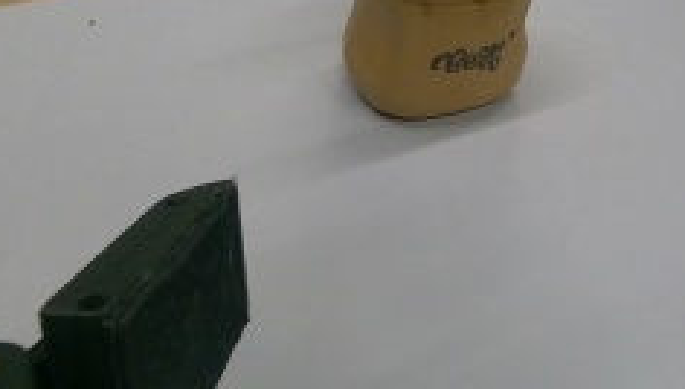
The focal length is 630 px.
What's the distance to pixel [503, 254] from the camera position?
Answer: About 22.9 cm.
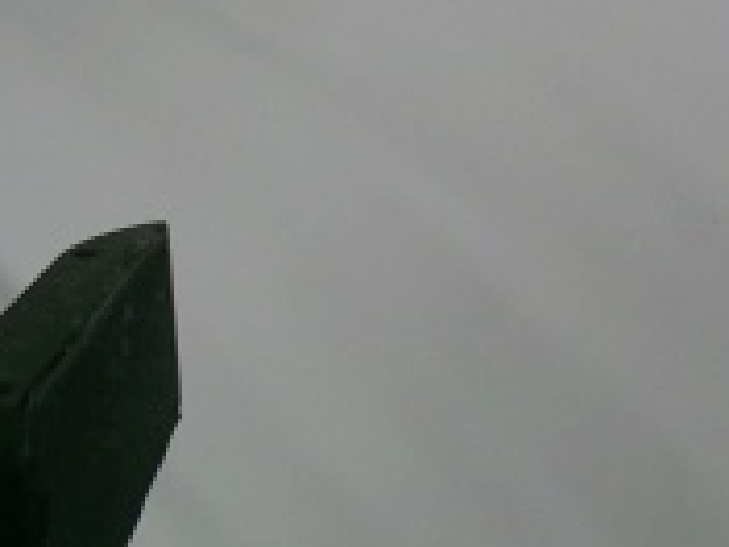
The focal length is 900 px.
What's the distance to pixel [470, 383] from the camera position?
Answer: About 22.4 cm.
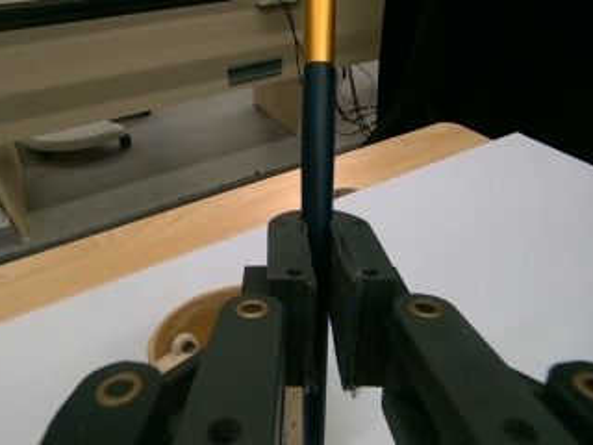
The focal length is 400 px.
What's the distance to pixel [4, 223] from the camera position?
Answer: About 122.1 cm.
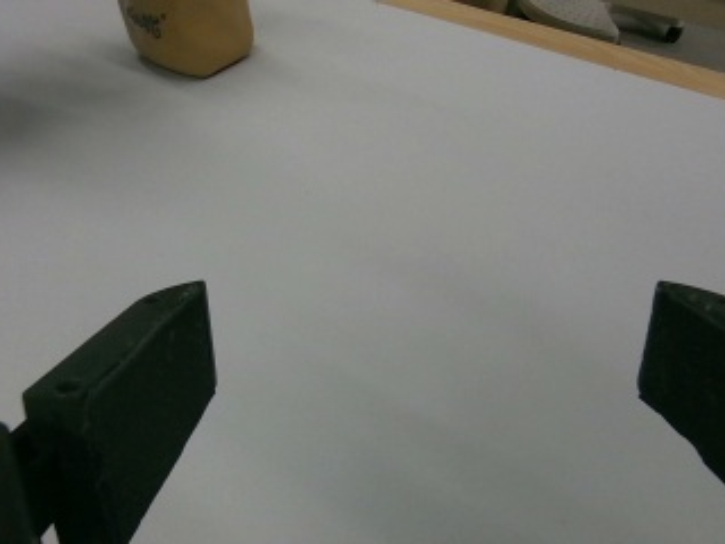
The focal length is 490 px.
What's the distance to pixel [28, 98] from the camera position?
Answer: About 30.5 cm.
